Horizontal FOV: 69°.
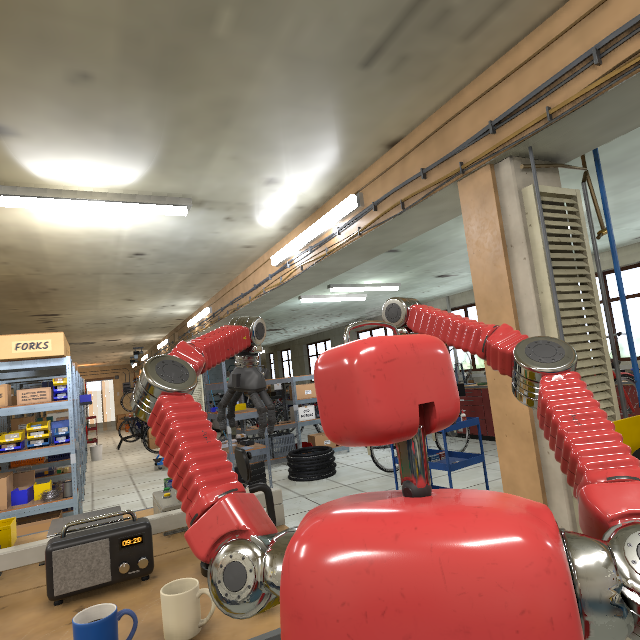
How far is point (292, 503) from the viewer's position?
16.904 ft

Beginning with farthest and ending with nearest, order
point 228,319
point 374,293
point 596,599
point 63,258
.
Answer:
point 374,293 > point 228,319 > point 63,258 > point 596,599

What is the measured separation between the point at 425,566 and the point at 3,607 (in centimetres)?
128.9

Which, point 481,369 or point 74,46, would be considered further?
point 481,369

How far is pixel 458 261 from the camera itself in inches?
231.13

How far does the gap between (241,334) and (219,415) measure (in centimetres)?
22.8

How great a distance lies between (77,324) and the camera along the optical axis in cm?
750.5

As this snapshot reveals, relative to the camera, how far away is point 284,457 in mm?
7408

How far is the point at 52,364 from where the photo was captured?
4.30 m

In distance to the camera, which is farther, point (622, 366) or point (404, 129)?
point (622, 366)

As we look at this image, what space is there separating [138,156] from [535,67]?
1.85m

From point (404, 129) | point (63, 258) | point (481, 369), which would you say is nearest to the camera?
point (404, 129)

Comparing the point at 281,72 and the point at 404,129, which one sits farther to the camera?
the point at 404,129

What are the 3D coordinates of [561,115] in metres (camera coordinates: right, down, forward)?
(0.861, -0.729, 1.652)

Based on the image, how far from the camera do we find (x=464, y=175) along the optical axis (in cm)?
210.7

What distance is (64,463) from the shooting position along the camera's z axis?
20.970 feet

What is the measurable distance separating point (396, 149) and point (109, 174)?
1570 millimetres

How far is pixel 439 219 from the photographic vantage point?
2.72 m

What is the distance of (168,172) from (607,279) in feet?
20.52

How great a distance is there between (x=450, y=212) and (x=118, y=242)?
256.0cm

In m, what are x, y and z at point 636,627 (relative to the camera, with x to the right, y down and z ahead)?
(0.330, 0.320, 0.483)

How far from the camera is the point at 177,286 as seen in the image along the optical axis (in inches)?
216.86

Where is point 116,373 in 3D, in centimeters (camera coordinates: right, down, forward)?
(-834.0, 219.3, 1899.4)
